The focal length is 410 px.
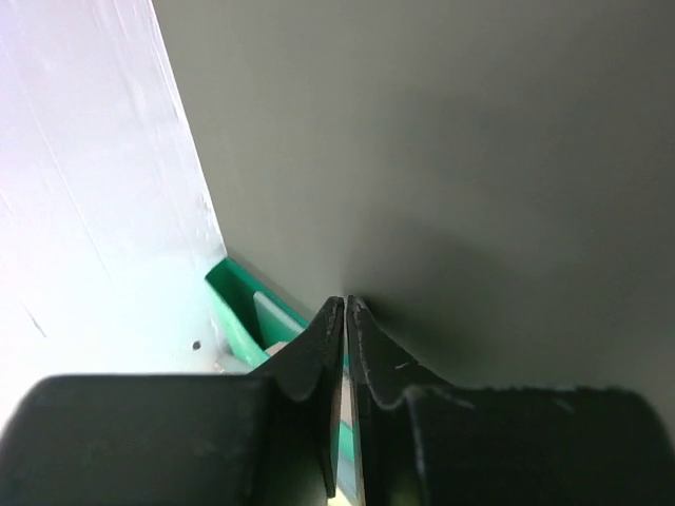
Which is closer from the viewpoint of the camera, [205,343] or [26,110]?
[26,110]

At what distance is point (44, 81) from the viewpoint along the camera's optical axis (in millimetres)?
163

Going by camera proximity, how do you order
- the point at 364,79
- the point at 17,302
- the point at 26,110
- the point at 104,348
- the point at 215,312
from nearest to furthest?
the point at 364,79 < the point at 26,110 < the point at 17,302 < the point at 104,348 < the point at 215,312

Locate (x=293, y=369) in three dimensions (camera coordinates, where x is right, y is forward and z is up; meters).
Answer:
(-0.010, 0.083, -0.023)

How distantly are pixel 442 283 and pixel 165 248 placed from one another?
0.546 ft

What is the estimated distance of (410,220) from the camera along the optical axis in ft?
0.34

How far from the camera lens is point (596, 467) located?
0.096ft

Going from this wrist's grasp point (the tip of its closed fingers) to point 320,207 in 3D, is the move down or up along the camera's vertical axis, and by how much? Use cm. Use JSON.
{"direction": "up", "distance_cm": 3.4}

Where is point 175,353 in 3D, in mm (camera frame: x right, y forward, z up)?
(-102, 250, -61)

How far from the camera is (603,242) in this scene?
0.226 feet

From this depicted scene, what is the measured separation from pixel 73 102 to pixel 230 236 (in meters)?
0.09

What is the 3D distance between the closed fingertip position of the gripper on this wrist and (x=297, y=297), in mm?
44

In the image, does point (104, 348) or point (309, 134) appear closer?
point (309, 134)

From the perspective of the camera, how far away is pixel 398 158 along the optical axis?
98mm

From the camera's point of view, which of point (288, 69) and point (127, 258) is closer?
point (288, 69)

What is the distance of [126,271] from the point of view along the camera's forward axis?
211 millimetres

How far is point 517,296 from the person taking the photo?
0.292ft

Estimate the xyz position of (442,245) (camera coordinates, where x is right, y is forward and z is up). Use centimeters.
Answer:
(2.4, 10.0, 0.2)

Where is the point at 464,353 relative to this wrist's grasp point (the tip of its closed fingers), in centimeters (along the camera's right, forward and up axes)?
(3.3, -3.5, -0.9)

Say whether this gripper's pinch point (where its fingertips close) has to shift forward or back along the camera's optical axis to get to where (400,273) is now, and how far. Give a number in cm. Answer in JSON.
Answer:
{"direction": "back", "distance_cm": 3.0}

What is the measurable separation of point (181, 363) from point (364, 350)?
198mm

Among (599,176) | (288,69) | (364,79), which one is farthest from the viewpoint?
(288,69)

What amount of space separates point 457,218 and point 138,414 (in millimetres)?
76

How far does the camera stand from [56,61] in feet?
0.53

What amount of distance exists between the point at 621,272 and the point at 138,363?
0.24 m

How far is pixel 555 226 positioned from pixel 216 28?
124 mm

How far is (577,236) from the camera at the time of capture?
0.237 feet
